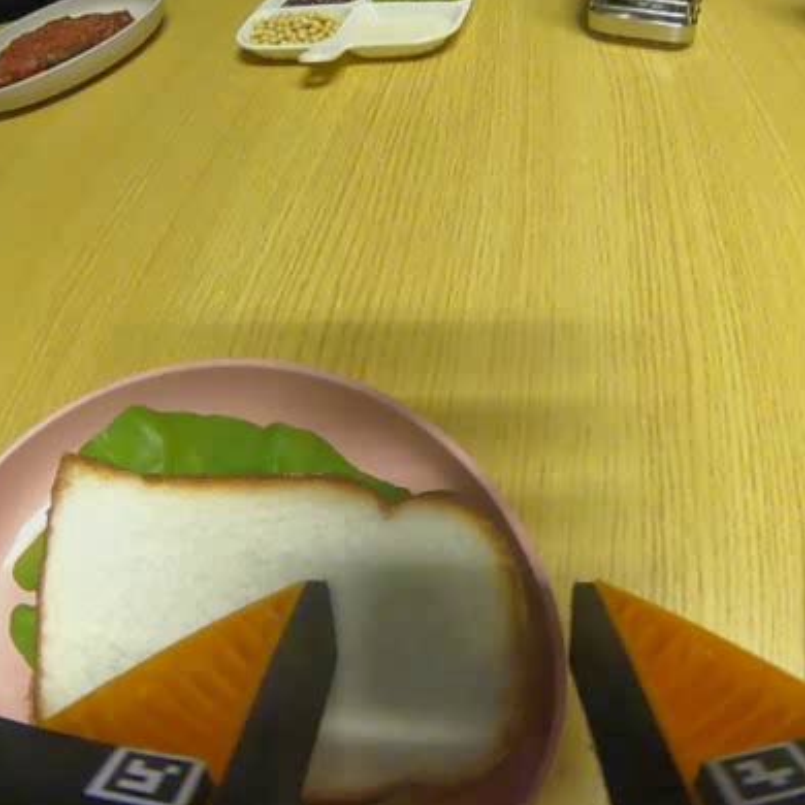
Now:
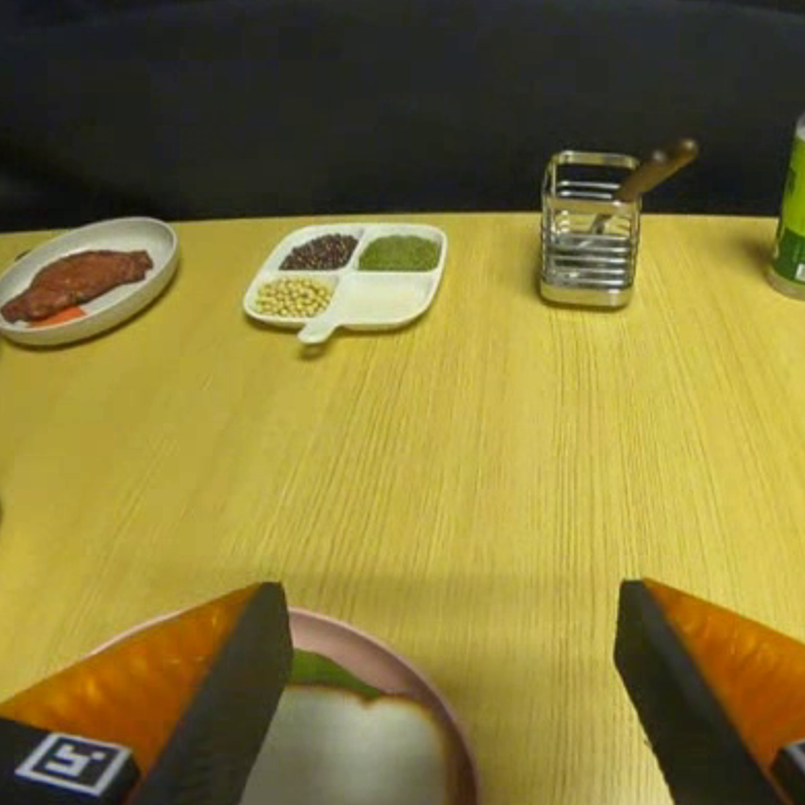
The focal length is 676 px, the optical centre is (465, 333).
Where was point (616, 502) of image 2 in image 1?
[702, 240]
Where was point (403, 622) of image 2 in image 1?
[434, 380]
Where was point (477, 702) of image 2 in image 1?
[538, 491]
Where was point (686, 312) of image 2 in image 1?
[757, 61]
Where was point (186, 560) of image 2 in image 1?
[148, 315]
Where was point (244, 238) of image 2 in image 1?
out of view
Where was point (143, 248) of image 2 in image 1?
[125, 8]
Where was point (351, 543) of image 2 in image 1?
[362, 282]
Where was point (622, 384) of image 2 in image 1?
[694, 121]
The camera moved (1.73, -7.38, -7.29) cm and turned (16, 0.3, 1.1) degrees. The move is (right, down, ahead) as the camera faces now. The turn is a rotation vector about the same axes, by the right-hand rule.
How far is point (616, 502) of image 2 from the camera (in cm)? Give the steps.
Match in image 1: (702, 240)
Lens distortion: too large to triangulate
Depth: about 34.5 cm
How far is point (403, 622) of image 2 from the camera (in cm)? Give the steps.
Match in image 1: (434, 380)
Lens distortion: too large to triangulate
Depth: about 28.9 cm
